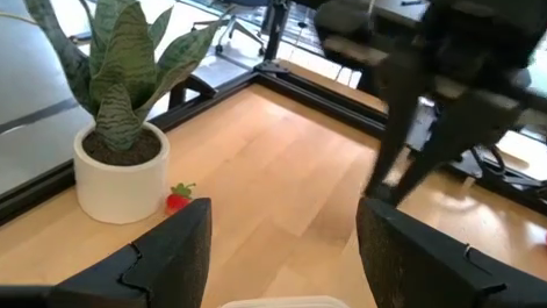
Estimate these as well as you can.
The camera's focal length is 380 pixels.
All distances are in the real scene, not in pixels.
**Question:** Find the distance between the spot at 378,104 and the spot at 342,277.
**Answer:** 0.485 m

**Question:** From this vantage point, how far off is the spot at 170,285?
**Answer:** 0.068 m

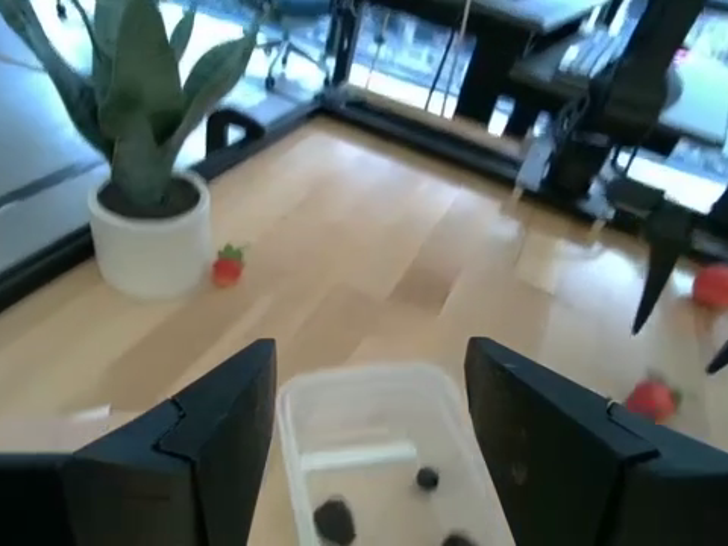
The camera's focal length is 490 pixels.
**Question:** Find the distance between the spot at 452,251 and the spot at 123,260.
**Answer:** 0.344 m

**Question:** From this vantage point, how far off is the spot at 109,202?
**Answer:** 0.370 m

